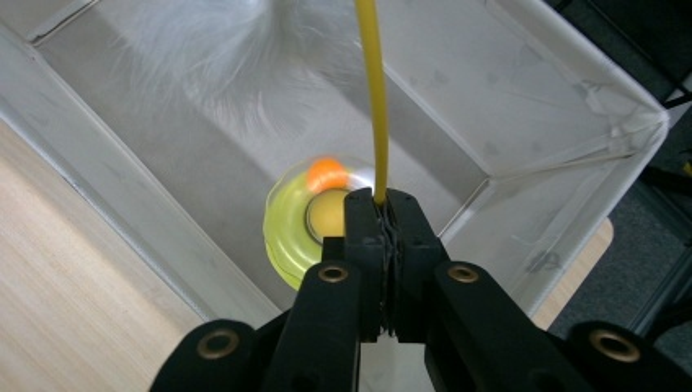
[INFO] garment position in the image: garment not found
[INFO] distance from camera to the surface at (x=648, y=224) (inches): 49.1
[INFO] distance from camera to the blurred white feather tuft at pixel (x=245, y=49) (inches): 15.6
